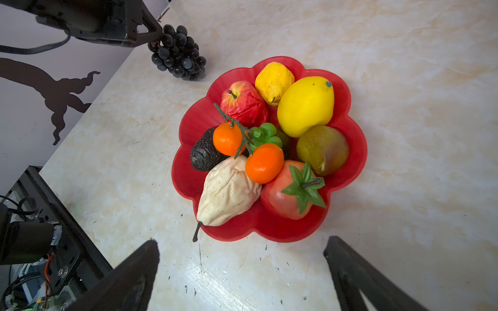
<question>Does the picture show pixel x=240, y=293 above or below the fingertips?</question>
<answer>Below.</answer>
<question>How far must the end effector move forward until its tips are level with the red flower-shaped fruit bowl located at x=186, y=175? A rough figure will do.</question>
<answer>0.15 meters.</answer>
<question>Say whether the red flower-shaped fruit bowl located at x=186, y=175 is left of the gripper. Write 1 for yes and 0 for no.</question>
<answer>1</answer>
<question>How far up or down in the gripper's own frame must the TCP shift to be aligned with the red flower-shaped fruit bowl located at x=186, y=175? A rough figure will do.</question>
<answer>Down: 0.06 meters.</answer>
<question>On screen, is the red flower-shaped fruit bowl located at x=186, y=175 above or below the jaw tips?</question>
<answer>Above.</answer>
